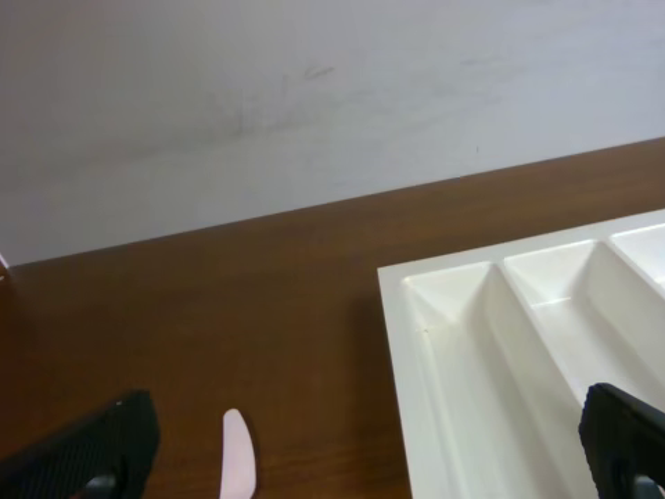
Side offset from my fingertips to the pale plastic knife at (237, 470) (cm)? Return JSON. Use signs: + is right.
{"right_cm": -8.5}
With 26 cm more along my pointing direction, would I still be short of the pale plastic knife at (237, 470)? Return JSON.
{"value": false}
